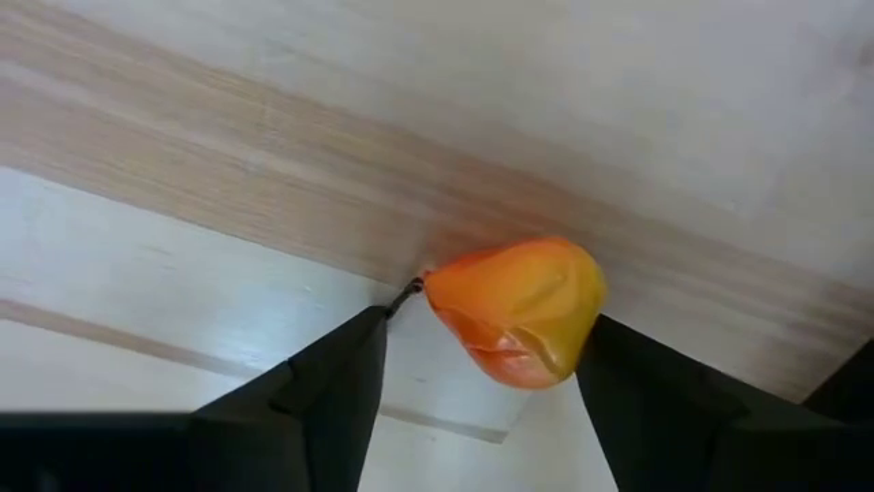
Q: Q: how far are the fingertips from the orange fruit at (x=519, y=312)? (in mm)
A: Around 25 millimetres.
